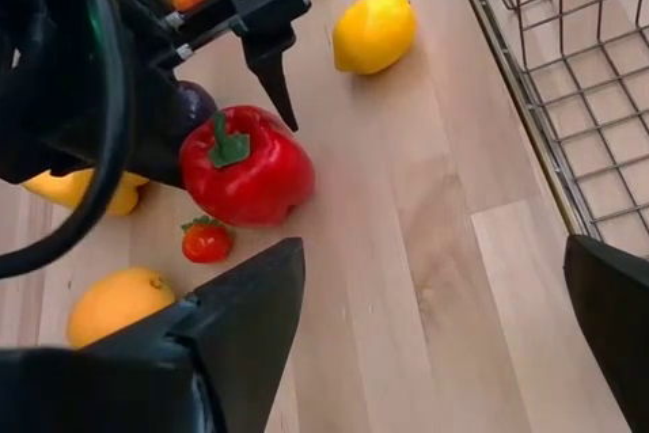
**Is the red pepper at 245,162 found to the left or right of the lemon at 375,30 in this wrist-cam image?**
left

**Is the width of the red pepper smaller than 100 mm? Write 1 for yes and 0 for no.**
1

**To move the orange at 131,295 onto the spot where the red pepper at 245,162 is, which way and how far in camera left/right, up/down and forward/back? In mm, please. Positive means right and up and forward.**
(88, 90, -26)

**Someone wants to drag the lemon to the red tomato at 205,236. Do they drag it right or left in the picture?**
left

